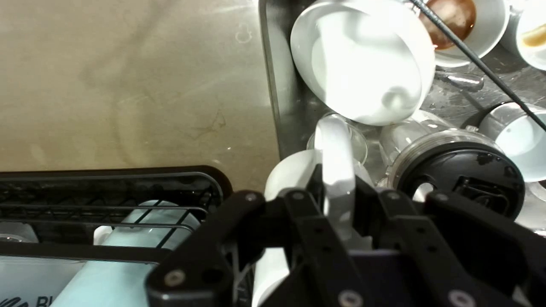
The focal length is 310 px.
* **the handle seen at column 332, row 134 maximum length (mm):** 64
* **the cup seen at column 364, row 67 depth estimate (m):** 0.351
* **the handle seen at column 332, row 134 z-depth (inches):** 6.1
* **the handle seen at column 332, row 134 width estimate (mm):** 15
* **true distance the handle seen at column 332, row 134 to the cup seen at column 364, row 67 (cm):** 22.5
